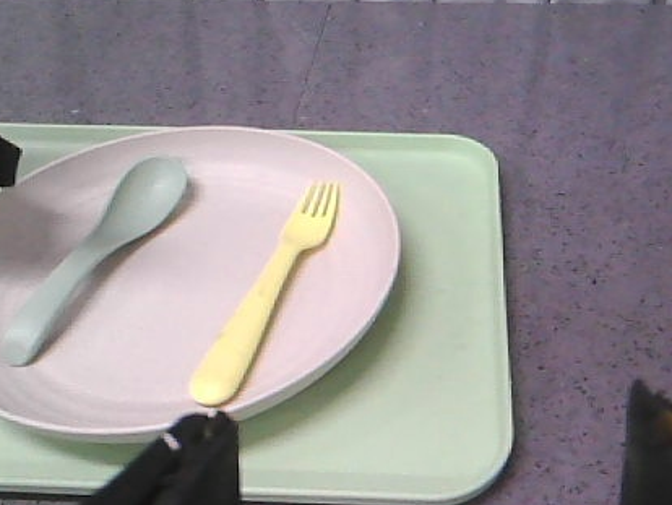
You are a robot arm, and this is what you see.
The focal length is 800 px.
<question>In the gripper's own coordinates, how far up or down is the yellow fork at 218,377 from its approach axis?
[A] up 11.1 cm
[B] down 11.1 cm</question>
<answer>B</answer>
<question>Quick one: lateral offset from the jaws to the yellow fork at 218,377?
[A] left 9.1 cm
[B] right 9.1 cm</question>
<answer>A</answer>
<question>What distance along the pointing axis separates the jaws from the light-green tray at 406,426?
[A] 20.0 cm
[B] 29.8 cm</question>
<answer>A</answer>
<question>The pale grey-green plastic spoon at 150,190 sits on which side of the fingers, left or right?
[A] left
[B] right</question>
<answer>A</answer>
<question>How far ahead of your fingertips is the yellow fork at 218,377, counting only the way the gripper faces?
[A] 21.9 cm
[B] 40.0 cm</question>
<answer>A</answer>
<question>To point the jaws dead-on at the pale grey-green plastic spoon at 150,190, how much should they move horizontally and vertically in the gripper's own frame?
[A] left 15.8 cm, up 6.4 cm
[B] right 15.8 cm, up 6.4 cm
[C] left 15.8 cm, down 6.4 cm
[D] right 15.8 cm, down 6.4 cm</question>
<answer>C</answer>
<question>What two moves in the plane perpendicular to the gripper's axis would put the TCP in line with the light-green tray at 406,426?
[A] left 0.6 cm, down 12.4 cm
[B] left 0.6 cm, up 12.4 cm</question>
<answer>A</answer>
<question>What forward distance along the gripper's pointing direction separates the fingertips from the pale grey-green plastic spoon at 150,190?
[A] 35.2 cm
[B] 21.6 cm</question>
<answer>A</answer>
